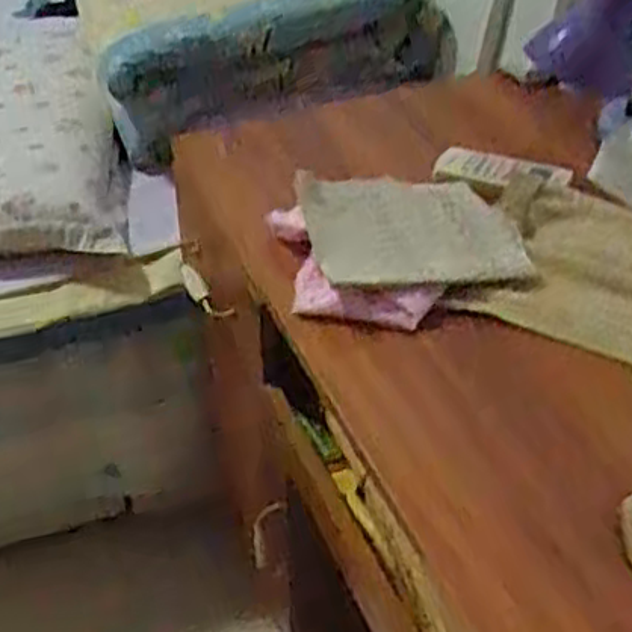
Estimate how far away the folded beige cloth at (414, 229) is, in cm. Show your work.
Endpoints: (304, 224), (522, 241)
Real size ≈ 20.0 cm
Apparent size = √((522 - 304)² + (241 - 224)²) = 219 px
Focal length ≈ 950 px
Distance = focal length × real size / apparent size = 950 × 20.0 / 219 = 86.8 cm
